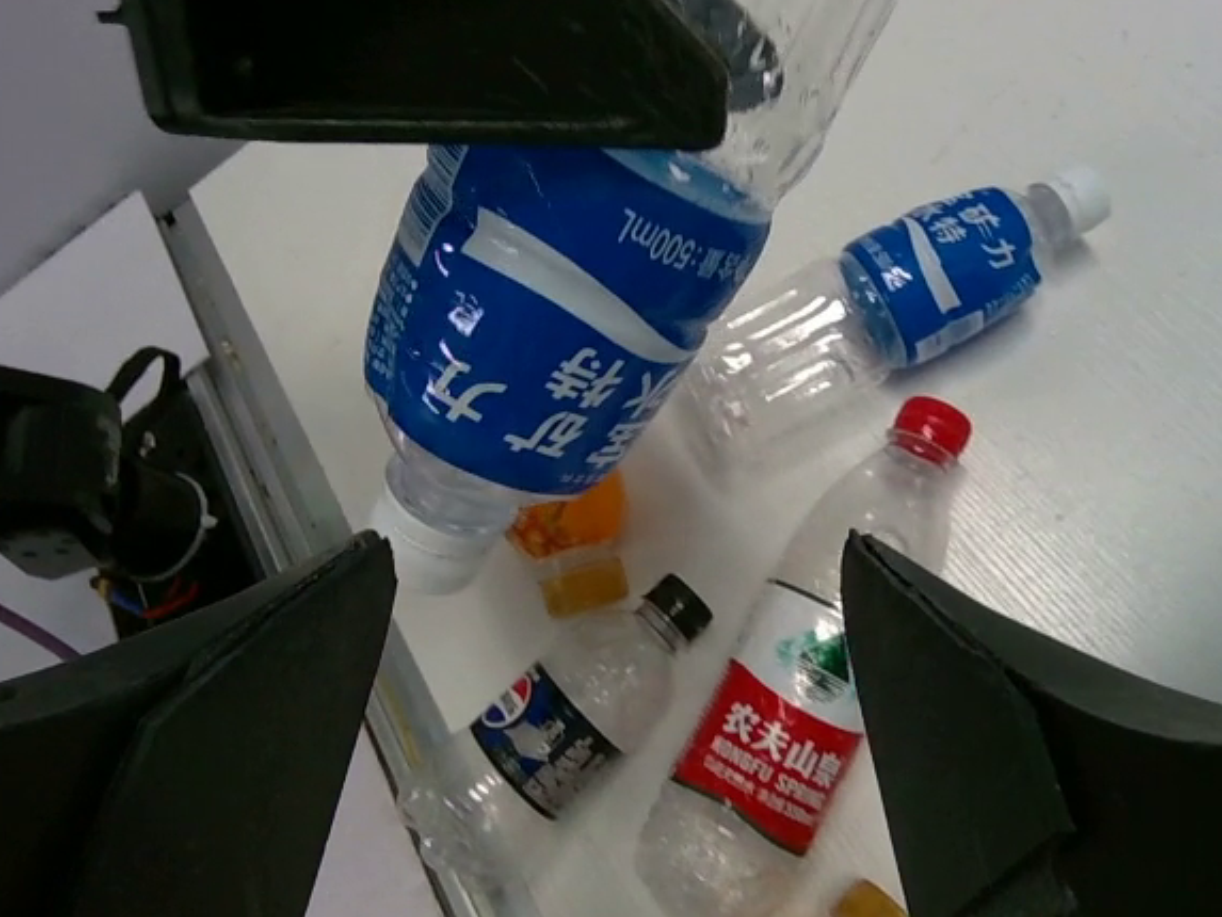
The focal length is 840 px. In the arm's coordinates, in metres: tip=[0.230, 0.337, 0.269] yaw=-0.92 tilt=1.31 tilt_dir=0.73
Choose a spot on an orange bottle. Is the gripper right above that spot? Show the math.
Orange bottle: at (568, 538)
Going straight down, the gripper lands at: (777, 694)
Error right in the picture ≈ -0.096 m
Error up in the picture ≈ 0.077 m
Picture right, in the arm's axes = (cos(yaw), sin(yaw)) = (cos(-0.92), sin(-0.92)) = (0.606, -0.796)
Picture up, in the arm's axes = (-sin(yaw), cos(yaw)) = (0.796, 0.606)
Move = error right × picture right + error up × picture up = -0.096 × (0.606, -0.796) + 0.077 × (0.796, 0.606) = (0.003, 0.123) m
New position = tip + move = (0.230, 0.337) + (0.003, 0.123) = (0.233, 0.460) m
Distance to move = √(0.003² + 0.123²) = 0.123 m
Lined up (within 0.02 m)? 0.123 ≥ 0.02, so no
